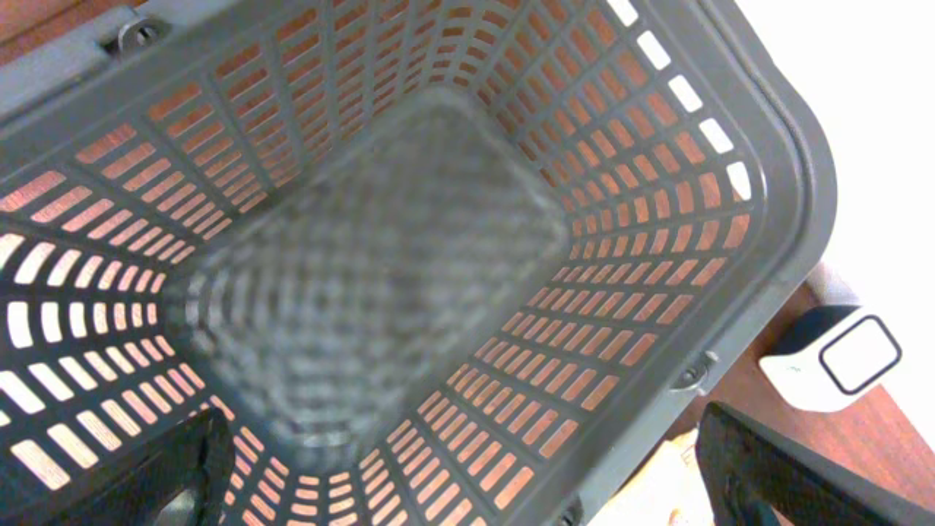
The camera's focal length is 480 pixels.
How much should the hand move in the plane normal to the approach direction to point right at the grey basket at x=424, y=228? 4.4cm to the left, 10.3cm down
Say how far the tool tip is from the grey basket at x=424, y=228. approx 38.3cm
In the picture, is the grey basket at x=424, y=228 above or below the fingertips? above
